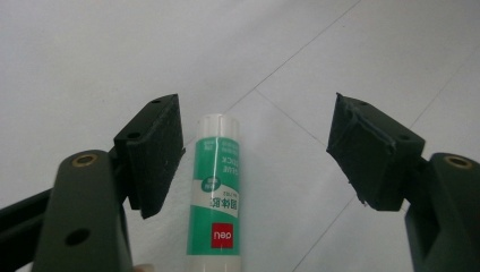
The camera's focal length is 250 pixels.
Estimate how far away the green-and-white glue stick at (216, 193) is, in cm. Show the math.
Physical size ≈ 2.2 cm
Endpoints: (193, 193), (238, 193)
Size in the image = 238 - 193 = 45 px
Depth = focal length × physical size / size in the image = 250 × 2.2 / 45 = 12.2 cm
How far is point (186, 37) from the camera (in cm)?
19.7
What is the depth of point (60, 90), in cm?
17.8
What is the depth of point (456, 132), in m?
0.15
